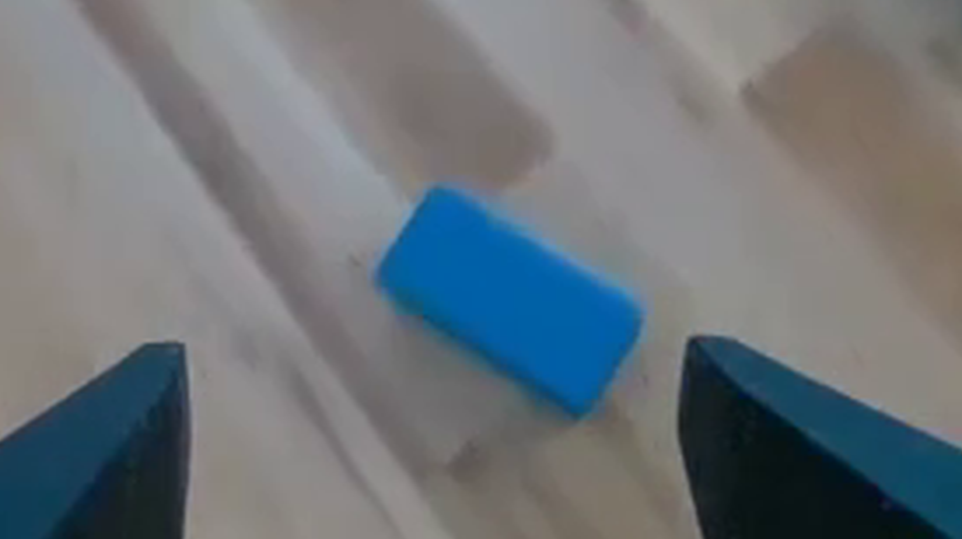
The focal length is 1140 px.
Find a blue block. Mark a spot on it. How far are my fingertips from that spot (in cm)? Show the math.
Where the fingertips would meet: at (448, 387), depth ≈ 10.9 cm
Blue block: at (512, 299), depth ≈ 27.6 cm
Ahead = object depth - fingertip depth = 27.6 - 10.9 = 16.7 cm
Right of the fingertips ≈ 3.2 cm
Down from the fingertips ≈ 0.7 cm
Straight-line distance = sqrt(ahead^2 + right^2 + down^2) = sqrt(16.7^2 + 3.2^2 + 0.7^2) = 17.0 cm
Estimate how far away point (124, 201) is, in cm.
34.1
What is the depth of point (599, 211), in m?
0.308
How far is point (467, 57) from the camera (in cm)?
33.0
